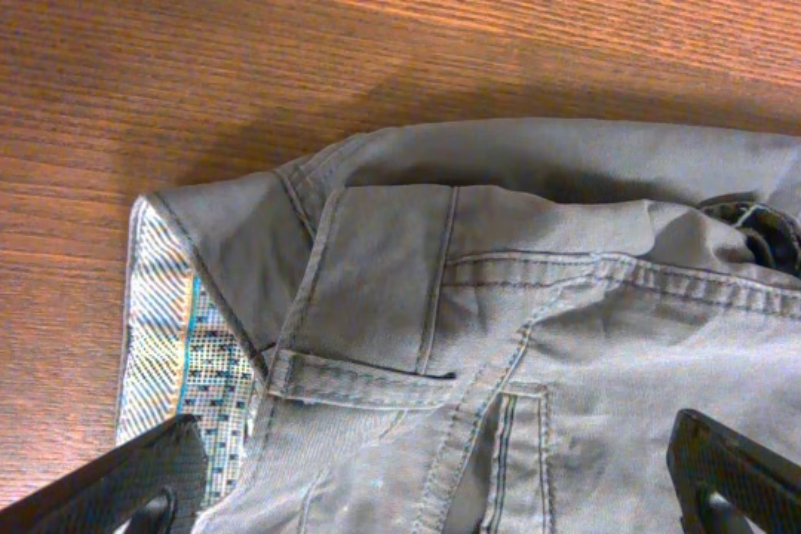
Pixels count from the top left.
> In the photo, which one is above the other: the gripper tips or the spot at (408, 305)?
The spot at (408, 305).
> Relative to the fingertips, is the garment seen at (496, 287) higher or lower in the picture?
Higher.
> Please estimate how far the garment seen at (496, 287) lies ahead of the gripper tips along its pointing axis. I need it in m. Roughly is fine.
0.06 m.
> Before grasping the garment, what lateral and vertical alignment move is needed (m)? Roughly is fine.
0.02 m to the right, 0.00 m up.
